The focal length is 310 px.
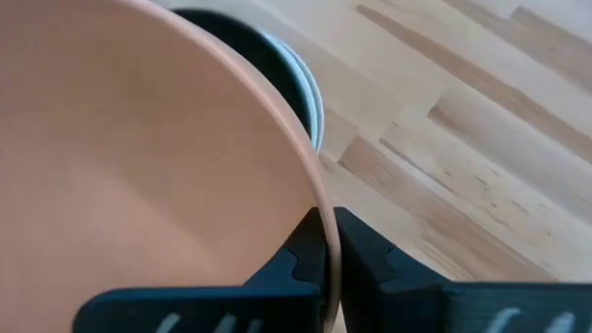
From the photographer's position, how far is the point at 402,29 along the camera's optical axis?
11.68 inches

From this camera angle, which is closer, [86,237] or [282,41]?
[86,237]

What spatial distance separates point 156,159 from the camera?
0.427 feet

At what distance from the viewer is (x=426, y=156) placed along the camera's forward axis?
12.43 inches

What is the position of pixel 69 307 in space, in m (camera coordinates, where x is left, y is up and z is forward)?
(0.098, -0.061, 0.137)

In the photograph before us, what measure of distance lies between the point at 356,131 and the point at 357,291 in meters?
0.27

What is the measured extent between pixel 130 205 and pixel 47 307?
56mm

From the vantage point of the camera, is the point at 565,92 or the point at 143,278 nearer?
the point at 143,278

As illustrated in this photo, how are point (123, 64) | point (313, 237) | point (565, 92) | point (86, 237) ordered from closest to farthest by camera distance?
point (313, 237)
point (123, 64)
point (86, 237)
point (565, 92)

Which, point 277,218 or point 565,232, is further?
point 565,232

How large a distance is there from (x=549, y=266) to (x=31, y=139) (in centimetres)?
42.4

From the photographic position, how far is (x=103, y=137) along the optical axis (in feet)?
0.43

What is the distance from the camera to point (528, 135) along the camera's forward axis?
291 mm

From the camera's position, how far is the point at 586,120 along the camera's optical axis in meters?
0.28

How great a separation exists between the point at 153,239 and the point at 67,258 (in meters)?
0.04

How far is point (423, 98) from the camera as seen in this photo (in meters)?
0.31

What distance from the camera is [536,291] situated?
3.5 cm

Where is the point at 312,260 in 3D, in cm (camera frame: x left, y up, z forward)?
(-0.4, -2.0, 6.8)

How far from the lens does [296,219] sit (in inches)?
4.27

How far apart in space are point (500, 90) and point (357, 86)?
5.27 inches

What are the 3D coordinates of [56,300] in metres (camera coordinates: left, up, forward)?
(0.104, -0.058, 0.136)

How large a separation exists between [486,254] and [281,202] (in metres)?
0.31

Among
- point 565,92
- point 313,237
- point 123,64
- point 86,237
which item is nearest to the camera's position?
point 313,237
